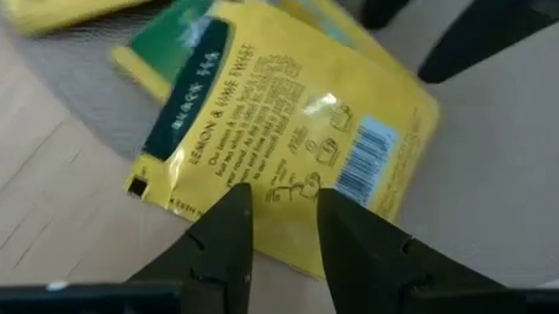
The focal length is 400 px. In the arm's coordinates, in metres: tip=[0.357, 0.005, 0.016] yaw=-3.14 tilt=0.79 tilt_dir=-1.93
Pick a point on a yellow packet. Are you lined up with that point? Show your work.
Yellow packet: pixel (289, 118)
Spot straight below the gripper: (290, 203)
Offset right in the image ~ -0.002 m
Offset up in the image ~ 0.023 m
Image right, in the arm's axes = (cos(yaw), sin(yaw)) = (cos(-3.14), sin(-3.14)) = (-1.000, -0.002)
Image up, in the arm's axes = (-sin(yaw), cos(yaw)) = (0.002, -1.000)
Move = offset right * image right + offset up * image up = -0.002 * (-1.000, -0.002) + 0.023 * (0.002, -1.000) = (0.002, -0.023) m
Goal = tip + move = (0.357, 0.005) + (0.002, -0.023) = (0.359, -0.018) m
Length of the move = sqrt(0.002**2 + (-0.023)**2) = 0.023 m
Lined up (within 0.02 m)? 0.023 >= 0.02, so no
